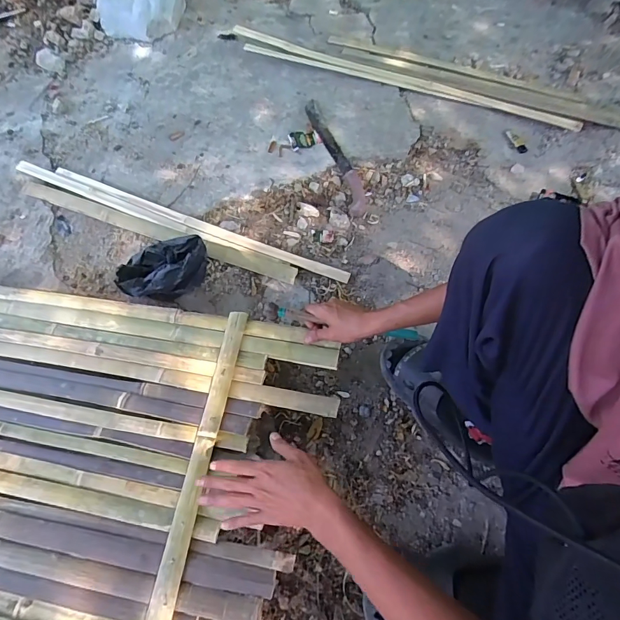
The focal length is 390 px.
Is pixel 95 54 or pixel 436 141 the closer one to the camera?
pixel 436 141

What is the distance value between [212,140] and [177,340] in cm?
64.0

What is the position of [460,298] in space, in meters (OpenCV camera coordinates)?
(0.179, -0.014, 0.463)

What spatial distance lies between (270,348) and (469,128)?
847mm

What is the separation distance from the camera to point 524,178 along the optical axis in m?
1.03

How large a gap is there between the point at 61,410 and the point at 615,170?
1.39 metres

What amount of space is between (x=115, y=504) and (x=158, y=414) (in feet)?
0.48

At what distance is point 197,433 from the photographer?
64.7cm

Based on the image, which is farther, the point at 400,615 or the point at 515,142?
the point at 515,142

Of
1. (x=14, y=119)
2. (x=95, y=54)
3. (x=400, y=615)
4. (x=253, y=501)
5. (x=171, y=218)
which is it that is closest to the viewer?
(x=400, y=615)

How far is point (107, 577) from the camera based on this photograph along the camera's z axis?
570 mm

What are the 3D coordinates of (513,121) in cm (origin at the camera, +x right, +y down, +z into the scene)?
(56.9, -52.8, 108.8)

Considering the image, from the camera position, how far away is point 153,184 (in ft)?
3.39

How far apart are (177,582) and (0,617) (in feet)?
0.84

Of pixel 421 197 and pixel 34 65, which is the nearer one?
pixel 421 197

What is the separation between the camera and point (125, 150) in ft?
3.63

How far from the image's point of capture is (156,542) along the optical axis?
58.5 cm

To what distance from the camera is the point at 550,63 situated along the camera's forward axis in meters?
1.18

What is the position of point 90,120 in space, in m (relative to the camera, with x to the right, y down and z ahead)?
(-0.668, -0.577, 1.185)

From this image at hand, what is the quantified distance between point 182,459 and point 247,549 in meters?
0.17

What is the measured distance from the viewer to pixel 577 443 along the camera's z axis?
46.4 cm

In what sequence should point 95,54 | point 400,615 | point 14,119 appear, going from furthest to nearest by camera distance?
point 95,54
point 14,119
point 400,615

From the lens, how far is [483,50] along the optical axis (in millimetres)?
1196
